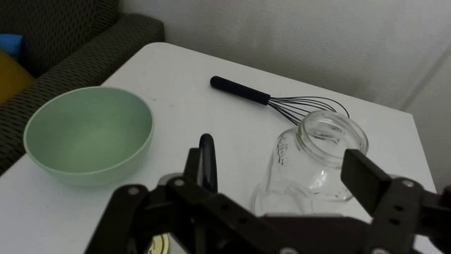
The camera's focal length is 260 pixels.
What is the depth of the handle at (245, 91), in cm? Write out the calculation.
Real size ≈ 12.0 cm
Opposite edges: (210, 79), (268, 100)
Apparent size = √((268 − 210)² + (100 − 79)²) = 62 px
Depth = focal length × real size ÷ apparent size = 260 × 12.0 ÷ 62 = 50.3 cm
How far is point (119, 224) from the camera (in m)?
0.088
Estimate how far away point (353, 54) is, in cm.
69.0
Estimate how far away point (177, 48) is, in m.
0.602
